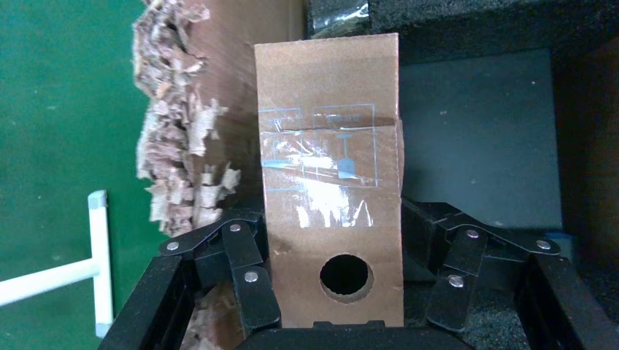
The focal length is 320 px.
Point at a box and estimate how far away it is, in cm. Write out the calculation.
Pixel: (328, 146)
Edges: (263, 188), (402, 180)
Apparent span = sqrt((402 - 263)^2 + (188 - 180)^2) = 139 px
Actual span: about 5.6 cm
Depth = focal length * actual span / apparent span = 320 * 5.6 / 139 = 12.9 cm
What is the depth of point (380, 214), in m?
0.127
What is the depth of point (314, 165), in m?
0.128
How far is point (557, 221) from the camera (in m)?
0.293
